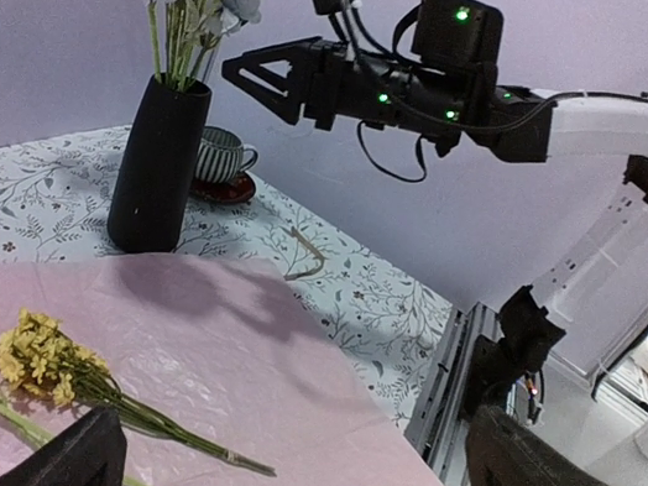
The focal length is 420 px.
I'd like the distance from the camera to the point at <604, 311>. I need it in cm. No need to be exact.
65 centimeters.

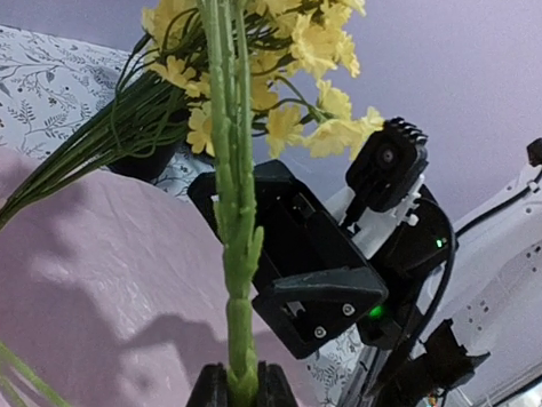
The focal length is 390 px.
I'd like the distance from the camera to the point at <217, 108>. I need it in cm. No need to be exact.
8 centimeters.

